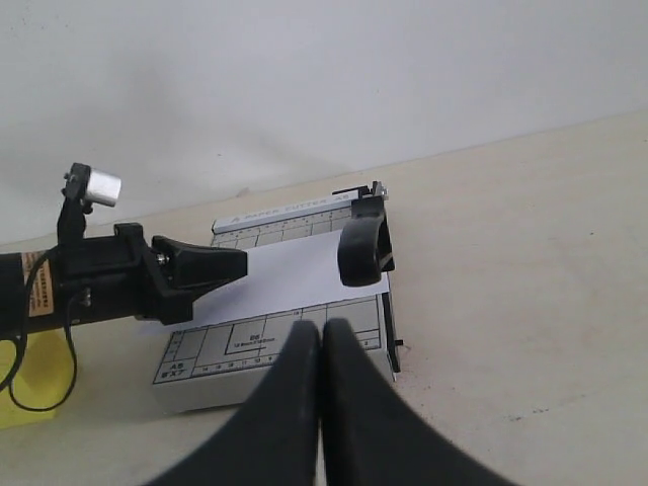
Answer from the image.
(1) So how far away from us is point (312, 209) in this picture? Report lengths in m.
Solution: I'd estimate 0.52 m.
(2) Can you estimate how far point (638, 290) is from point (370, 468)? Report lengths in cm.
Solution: Around 38 cm, point to point.
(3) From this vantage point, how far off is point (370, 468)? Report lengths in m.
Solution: Roughly 0.06 m from the viewpoint.
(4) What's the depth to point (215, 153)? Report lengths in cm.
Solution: That's 66 cm.
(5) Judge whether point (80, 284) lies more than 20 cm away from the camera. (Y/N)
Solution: Y
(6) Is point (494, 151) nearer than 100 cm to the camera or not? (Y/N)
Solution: Y
